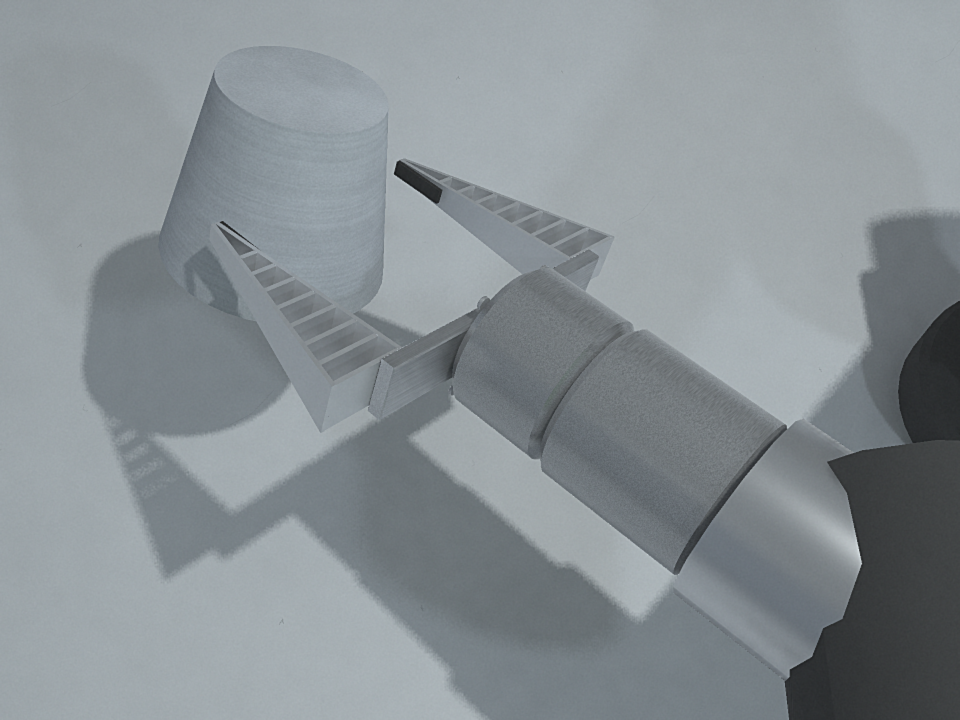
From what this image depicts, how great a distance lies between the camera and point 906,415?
54.7cm

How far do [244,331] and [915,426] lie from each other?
353 millimetres

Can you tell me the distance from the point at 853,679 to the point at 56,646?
1.190 feet

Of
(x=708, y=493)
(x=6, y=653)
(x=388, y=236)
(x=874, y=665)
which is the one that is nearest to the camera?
(x=874, y=665)

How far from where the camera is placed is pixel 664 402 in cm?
31.9

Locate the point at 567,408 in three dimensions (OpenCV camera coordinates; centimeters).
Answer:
(2.7, 1.5, 32.7)

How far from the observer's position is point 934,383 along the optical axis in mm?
526

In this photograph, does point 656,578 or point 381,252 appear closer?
point 381,252

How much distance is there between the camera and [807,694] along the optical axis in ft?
0.960

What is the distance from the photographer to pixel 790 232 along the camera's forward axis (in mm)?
611

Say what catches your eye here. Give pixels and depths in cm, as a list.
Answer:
- cup (284, 176): 37.0 cm

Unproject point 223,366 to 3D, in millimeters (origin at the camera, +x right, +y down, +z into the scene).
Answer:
(-135, 3, 558)

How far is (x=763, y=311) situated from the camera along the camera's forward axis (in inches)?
23.03

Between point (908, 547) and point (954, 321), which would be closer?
point (908, 547)

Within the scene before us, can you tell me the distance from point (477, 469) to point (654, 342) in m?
0.214

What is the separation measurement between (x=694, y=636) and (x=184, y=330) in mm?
306

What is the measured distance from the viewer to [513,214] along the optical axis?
16.84 inches

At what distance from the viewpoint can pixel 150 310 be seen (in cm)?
57.3
